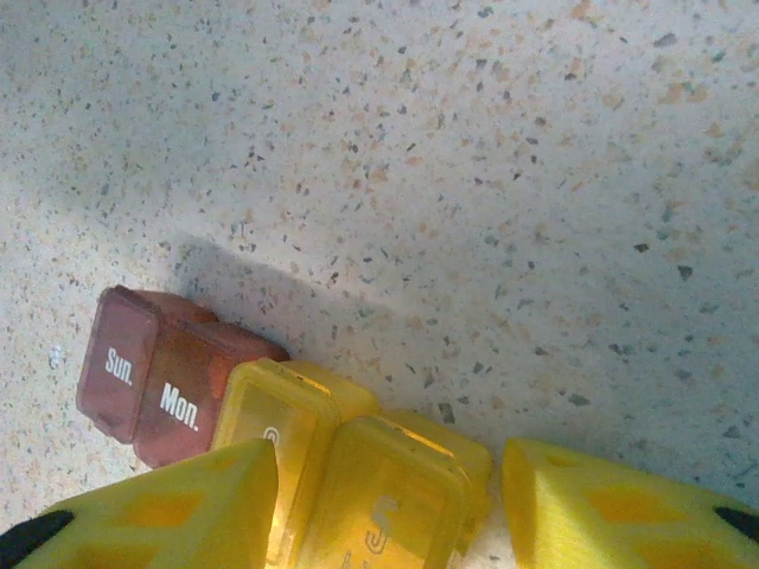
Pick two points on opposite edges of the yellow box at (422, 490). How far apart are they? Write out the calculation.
Physical span ≈ 3.2 cm
Opposite edges: (320, 490), (485, 490)
Span in the image = 485 - 320 = 165 px
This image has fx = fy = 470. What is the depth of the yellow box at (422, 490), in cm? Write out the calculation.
Distance from the camera = focal length × physical span / span in the image = 470 × 3.2 / 165 = 9.1 cm
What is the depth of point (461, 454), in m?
0.090
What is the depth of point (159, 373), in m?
0.118
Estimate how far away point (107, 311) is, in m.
0.129
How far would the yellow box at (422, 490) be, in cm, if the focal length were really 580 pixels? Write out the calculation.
Distance from the camera = focal length × physical span / span in the image = 580 × 3.2 / 165 = 11.2 cm
